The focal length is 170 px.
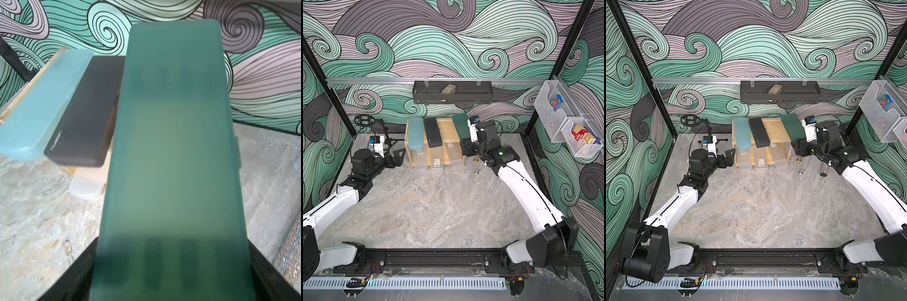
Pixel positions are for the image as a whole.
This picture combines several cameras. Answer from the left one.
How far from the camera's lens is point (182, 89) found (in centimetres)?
11.2

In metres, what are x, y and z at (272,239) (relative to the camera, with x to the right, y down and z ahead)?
(0.262, 0.178, 0.337)

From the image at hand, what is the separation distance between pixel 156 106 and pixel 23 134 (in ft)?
0.78

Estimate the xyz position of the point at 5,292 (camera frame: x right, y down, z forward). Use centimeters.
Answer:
(-28.8, 26.7, 37.4)

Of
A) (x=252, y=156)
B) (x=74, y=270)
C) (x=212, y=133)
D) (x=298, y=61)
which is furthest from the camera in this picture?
(x=252, y=156)

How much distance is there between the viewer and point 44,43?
0.55 m

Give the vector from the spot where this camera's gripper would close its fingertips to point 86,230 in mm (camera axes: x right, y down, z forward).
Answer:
(-153, 120, 307)

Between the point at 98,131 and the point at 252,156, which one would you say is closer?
the point at 98,131

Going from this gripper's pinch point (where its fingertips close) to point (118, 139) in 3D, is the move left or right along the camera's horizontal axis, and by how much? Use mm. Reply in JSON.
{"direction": "left", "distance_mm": 29}

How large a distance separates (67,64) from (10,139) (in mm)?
162

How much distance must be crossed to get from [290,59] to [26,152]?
518 mm

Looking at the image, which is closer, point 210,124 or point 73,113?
point 210,124

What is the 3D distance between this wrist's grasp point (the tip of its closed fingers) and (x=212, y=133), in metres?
0.07

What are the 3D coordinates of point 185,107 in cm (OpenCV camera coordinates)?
(2.3, -2.6, 10.7)

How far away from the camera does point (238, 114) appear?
500mm

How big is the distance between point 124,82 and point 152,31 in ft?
0.15

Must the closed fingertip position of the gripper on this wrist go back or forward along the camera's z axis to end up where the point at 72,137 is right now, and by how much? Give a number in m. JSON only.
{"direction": "forward", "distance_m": 0.141}

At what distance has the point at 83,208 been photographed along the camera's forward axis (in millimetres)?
428

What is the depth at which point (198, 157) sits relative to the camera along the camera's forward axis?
0.10 m

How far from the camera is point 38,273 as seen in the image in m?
0.38

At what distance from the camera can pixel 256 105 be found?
1.504 ft

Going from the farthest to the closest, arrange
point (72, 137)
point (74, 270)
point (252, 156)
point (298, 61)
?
point (252, 156), point (298, 61), point (72, 137), point (74, 270)

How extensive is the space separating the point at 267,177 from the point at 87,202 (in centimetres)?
44.9

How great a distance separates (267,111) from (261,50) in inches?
6.99

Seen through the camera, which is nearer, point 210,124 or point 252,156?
point 210,124

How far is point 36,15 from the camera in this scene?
47.5cm

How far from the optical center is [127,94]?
0.382ft
